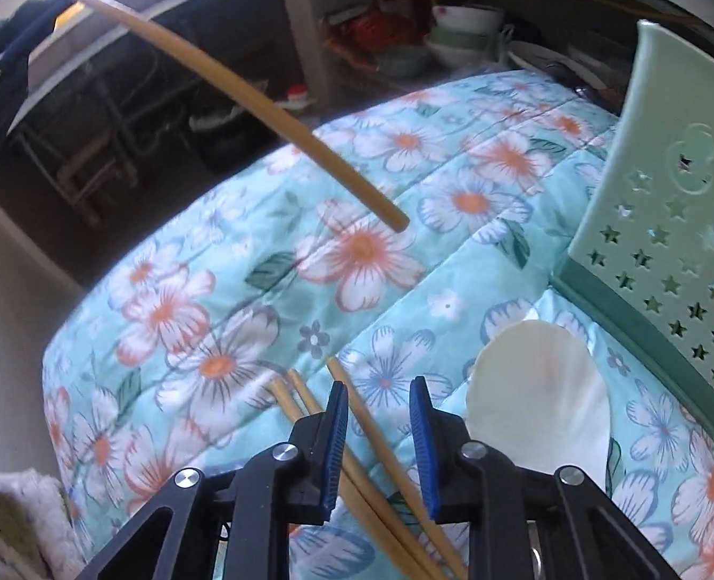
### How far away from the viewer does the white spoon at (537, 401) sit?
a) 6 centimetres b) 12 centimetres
b

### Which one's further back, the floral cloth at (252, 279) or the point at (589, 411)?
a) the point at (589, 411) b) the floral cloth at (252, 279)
b

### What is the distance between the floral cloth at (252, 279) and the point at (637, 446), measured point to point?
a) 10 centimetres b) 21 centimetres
b

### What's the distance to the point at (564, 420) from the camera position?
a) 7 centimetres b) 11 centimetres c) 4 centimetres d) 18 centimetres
b

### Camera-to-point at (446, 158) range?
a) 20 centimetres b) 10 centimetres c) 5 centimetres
a

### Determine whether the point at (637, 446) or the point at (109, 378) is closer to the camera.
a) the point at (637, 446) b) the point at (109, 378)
a

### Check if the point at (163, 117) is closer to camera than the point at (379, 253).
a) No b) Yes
a

